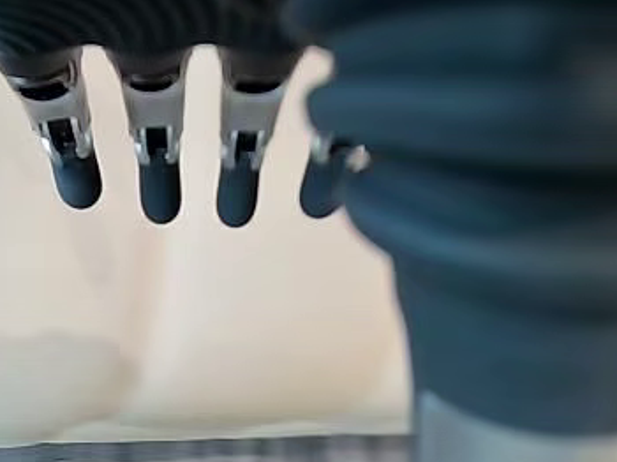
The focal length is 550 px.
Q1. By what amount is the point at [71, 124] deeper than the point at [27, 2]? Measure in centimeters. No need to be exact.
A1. 6 cm.

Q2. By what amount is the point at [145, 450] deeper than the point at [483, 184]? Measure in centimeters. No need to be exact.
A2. 50 cm.

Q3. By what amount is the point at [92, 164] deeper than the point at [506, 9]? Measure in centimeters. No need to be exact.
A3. 11 cm.

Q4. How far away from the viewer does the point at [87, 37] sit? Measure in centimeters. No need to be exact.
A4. 9 cm.

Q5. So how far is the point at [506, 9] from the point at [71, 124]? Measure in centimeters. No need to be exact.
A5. 12 cm.

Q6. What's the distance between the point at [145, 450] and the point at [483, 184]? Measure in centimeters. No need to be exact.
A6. 58 cm.

